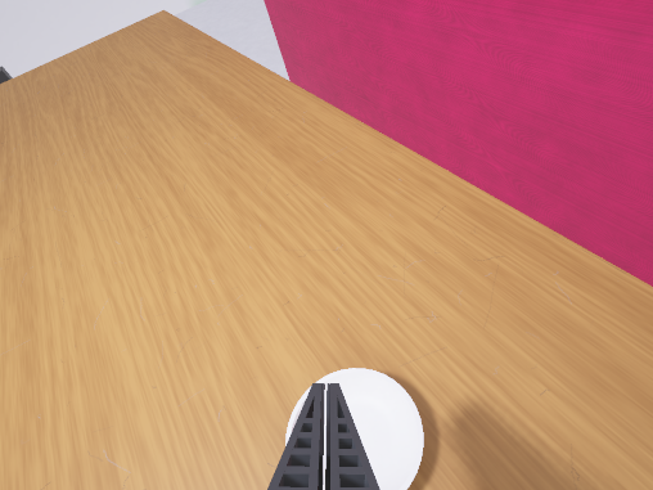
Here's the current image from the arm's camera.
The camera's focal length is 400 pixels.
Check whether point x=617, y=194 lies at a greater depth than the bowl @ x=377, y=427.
yes

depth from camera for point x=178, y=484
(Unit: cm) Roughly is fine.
26

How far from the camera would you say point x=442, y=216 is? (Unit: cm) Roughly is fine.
36

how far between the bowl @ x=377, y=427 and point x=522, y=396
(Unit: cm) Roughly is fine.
9

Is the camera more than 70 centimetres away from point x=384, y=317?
no

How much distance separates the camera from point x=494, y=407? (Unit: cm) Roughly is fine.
24

